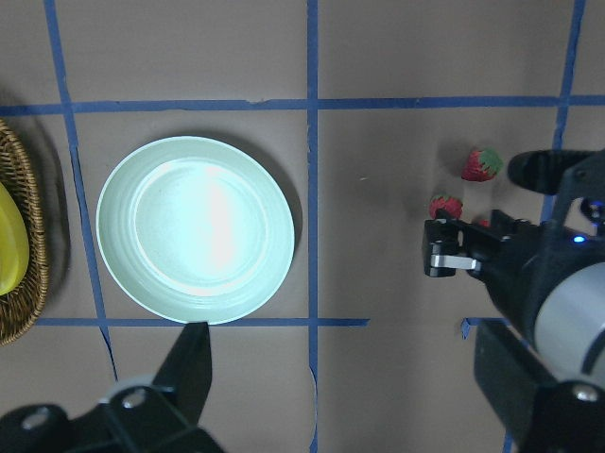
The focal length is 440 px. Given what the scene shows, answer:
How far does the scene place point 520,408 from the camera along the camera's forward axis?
0.114 metres

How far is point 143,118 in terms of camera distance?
1.393 feet

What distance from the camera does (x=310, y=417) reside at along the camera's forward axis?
0.531m

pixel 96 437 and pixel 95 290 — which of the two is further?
pixel 95 290

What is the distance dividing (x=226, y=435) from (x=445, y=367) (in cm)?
27.7

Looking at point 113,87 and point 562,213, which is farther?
point 113,87

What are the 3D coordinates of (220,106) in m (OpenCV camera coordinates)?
(-0.085, -0.113, 0.420)

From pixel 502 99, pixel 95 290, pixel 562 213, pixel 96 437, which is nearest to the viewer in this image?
pixel 96 437

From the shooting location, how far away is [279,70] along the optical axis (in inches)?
16.10

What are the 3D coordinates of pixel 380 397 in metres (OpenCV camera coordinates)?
(0.083, 0.204, 0.521)

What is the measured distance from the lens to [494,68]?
406 millimetres

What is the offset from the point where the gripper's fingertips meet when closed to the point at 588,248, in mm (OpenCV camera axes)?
(142, -25, 84)

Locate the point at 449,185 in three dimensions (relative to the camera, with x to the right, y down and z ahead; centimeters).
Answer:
(13.9, -3.9, 44.1)

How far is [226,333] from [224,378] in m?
0.061

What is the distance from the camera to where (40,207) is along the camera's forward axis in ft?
1.393

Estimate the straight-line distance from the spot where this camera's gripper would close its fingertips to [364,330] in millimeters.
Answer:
347

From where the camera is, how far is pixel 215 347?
19.78 inches

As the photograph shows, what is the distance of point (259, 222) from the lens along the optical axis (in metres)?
0.447

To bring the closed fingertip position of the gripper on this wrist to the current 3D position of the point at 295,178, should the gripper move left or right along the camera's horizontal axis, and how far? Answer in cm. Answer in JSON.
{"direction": "left", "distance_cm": 2.6}

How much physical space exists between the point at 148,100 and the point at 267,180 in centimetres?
13.6

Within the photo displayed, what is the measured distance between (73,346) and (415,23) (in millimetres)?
498

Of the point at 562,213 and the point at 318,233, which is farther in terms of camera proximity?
the point at 318,233

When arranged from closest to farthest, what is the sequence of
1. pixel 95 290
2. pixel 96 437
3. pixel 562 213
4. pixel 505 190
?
pixel 96 437 < pixel 562 213 < pixel 505 190 < pixel 95 290

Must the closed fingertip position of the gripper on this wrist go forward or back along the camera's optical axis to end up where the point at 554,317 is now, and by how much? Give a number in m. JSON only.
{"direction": "forward", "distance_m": 0.074}

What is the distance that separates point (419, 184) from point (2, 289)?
1.403ft

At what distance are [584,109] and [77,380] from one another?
618mm

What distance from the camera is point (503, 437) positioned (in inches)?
21.15
